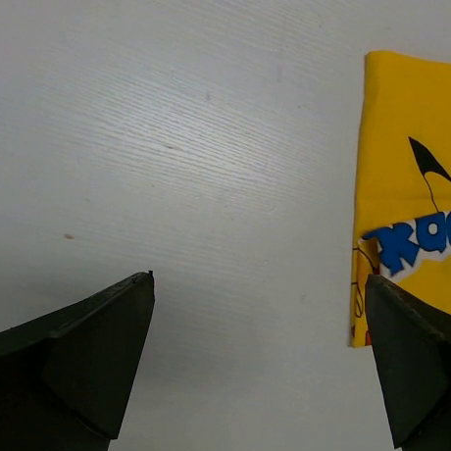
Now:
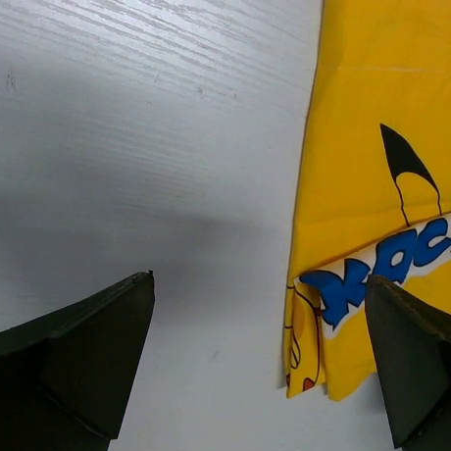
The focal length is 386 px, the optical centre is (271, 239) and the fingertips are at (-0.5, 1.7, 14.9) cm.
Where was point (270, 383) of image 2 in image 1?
[340, 335]
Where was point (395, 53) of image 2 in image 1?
[413, 93]
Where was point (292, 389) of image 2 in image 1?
[357, 340]
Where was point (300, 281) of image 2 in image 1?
[363, 240]
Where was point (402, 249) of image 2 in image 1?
[435, 222]
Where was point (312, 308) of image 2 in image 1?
[371, 265]
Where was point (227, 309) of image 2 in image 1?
[310, 258]
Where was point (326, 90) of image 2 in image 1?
[370, 112]
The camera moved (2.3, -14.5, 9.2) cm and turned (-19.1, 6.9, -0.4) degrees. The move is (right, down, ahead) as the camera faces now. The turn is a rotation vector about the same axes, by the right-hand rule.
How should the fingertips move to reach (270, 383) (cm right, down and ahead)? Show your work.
Match in image 1: (340, 335)
Lens distortion: small
With the camera's turn undone = (340, 335) rotated by (19.1, -6.9, 0.4) degrees = (291, 204)
Shift in y = 204 - 383 = -179 px
Pixels from centre = 204 - 239 = -35 px
Depth = (focal length × move down - pixels from centre × move ahead) / shift = (386 × (-14.5) - (-35) × 9.2) / (-179) = (-5597 - (-322)) / (-179) = -5275 / (-179) = 29.5 cm
Right of the camera = (x - centre x) × depth / focal length = (270 - 271) × 29.5 / 386 = -0.1 cm
Down from the camera = (y - centre y) × depth / focal length = (383 - 239) × 29.5 / 386 = 11.0 cm
Offset = (right, down, depth) - fingertips = (-0.1, 11.0, 29.5) - (-0.5, 1.7, 14.9) = (0.4, 9.3, 14.6) cm
Between the fingers? no
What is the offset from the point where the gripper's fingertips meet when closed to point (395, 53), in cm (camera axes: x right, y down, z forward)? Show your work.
Match in image 1: (413, 93)
Lens distortion: small
With the camera's turn undone = (413, 93) rotated by (19.1, -6.9, 0.4) degrees = (387, -71)
Shift in y = -71 - 53 = -124 px
Pixels from centre = -71 - 239 = -310 px
Depth = (focal length × move down - pixels from centre × move ahead) / shift = (386 × (-14.5) - (-310) × 9.2) / (-124) = (-5597 - (-2852)) / (-124) = -2745 / (-124) = 22.1 cm
Right of the camera = (x - centre x) × depth / focal length = (395 - 271) × 22.1 / 386 = 7.1 cm
Down from the camera = (y - centre y) × depth / focal length = (53 - 239) × 22.1 / 386 = -10.6 cm
Offset = (right, down, depth) - fingertips = (7.1, -10.6, 22.1) - (-0.5, 1.7, 14.9) = (7.6, -12.3, 7.2) cm
Between the fingers? no
